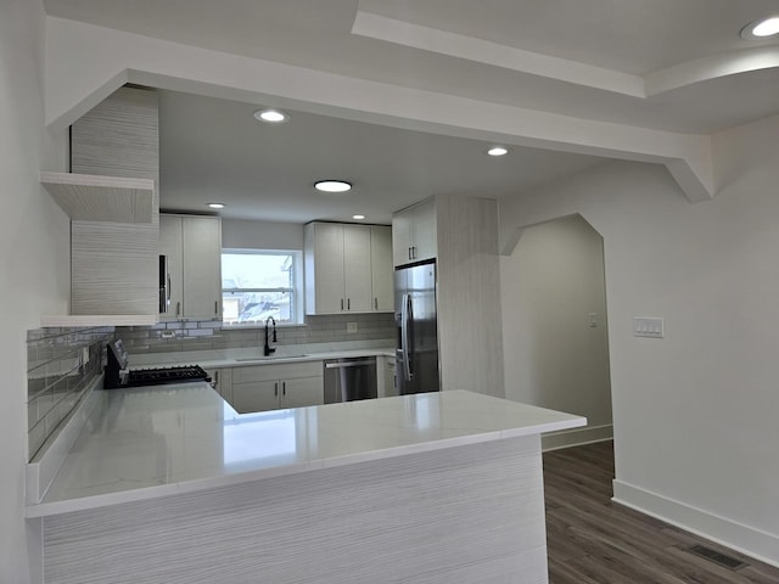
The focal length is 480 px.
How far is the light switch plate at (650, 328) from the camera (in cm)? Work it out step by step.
Opposite edges: (632, 327), (663, 327)
Real size ≈ 20.4 cm
Size in the image = 663 − 632 = 31 px
Distance = focal length × real size ÷ size in the image = 480 × 20.4 ÷ 31 = 315.9 cm
